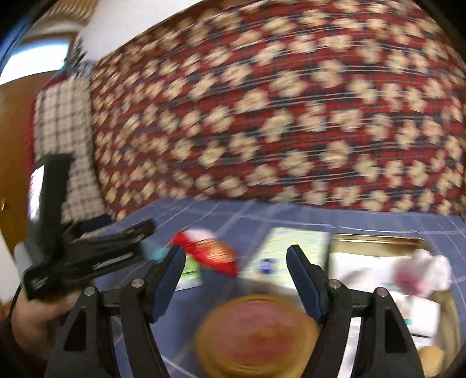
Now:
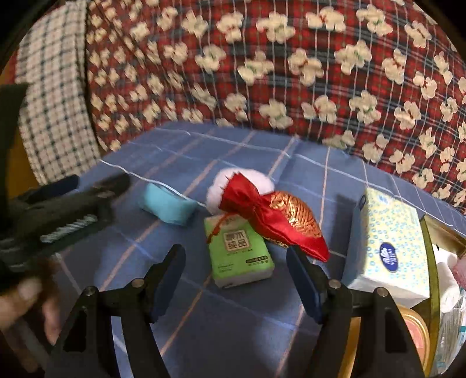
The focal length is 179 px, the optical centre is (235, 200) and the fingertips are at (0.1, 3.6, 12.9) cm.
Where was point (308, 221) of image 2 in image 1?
[223, 253]
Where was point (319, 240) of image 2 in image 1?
[229, 263]
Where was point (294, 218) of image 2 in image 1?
[212, 252]
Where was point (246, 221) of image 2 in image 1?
[190, 256]
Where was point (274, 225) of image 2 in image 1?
[201, 256]
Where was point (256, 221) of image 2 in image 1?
[193, 255]
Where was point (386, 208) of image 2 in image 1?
[281, 238]
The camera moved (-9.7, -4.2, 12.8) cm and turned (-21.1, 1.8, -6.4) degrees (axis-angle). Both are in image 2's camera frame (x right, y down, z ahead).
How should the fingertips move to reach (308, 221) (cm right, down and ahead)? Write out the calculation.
Match in image 1: (223, 253)
Lens distortion: small
Corrected for the turn = (223, 253) rotated by (21.1, -1.8, 6.4) degrees = (216, 184)
Shift in x = 216 - 308 = -92 px
Pixels from centre = 216 - 235 = -19 px
Depth = (focal length · move right - pixels from centre · move ahead) / shift = (179 · (-9.7) - (-19) · 12.8) / (-92) = (-1736.3 - (-243.2)) / (-92) = -1493.1 / (-92) = 16.2 cm
Right of the camera ≈ 7.1 cm
Down from the camera ≈ 2.1 cm
Offset = (right, down, depth) - fingertips = (7.1, 2.1, 16.2) - (0.1, 3.6, 12.9) = (7.0, -1.5, 3.3) cm
Is that point where the fingertips would close? no
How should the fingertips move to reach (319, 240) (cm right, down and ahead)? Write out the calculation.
Match in image 1: (229, 263)
Lens distortion: too large to triangulate
Estimated depth ≈ 14.9 cm
Right of the camera ≈ 7.7 cm
Down from the camera ≈ 3.7 cm
Offset = (right, down, depth) - fingertips = (7.7, 3.7, 14.9) - (0.1, 3.6, 12.9) = (7.6, 0.1, 2.0) cm
Is that point where the fingertips would close? no
